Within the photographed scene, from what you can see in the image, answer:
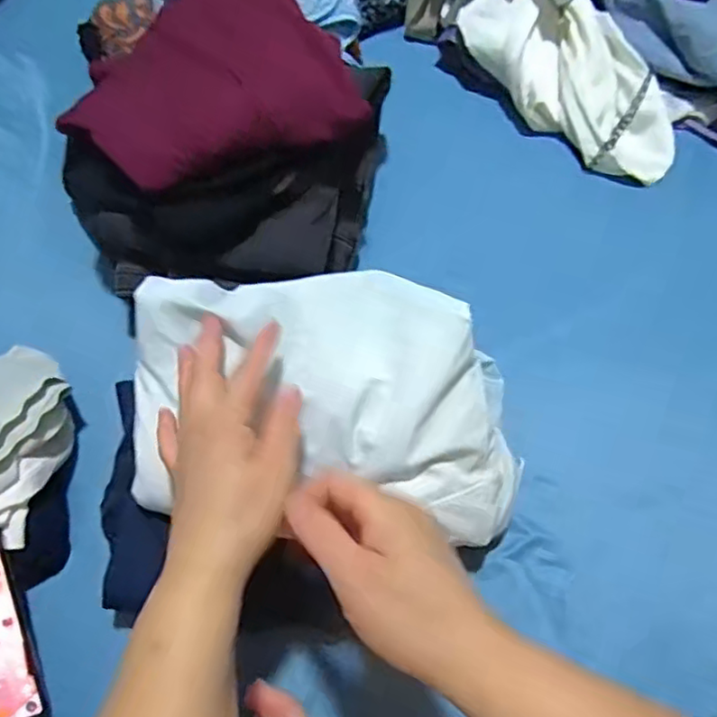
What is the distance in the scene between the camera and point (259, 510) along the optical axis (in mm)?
324

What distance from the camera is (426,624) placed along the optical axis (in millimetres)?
281

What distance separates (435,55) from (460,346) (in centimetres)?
46.4

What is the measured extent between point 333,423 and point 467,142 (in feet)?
1.268

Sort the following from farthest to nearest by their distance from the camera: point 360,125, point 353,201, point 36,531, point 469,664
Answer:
point 353,201 > point 360,125 > point 36,531 > point 469,664

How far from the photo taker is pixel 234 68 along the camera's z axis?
1.599 feet

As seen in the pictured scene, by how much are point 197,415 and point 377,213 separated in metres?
0.356

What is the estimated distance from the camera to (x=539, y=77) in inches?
25.61

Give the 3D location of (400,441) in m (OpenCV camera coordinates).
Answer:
(0.028, 0.057, 0.420)

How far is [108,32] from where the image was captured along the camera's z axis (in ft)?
2.079

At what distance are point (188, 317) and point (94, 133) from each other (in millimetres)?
184

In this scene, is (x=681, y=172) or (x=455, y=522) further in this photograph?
(x=681, y=172)

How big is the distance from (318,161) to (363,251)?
0.130m

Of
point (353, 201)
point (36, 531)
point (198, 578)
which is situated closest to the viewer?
point (198, 578)

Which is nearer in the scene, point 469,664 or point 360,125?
point 469,664

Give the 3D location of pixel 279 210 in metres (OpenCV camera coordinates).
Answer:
(-0.069, -0.125, 0.528)

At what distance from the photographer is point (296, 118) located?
50.7 centimetres

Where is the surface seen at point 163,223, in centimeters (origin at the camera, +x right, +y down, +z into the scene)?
(-15.8, -10.8, 49.6)

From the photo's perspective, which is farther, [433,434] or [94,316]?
[94,316]

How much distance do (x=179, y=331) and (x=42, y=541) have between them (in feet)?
0.723

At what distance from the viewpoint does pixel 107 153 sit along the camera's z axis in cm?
47.5

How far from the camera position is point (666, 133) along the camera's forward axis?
0.651 meters

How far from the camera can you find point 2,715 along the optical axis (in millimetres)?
450
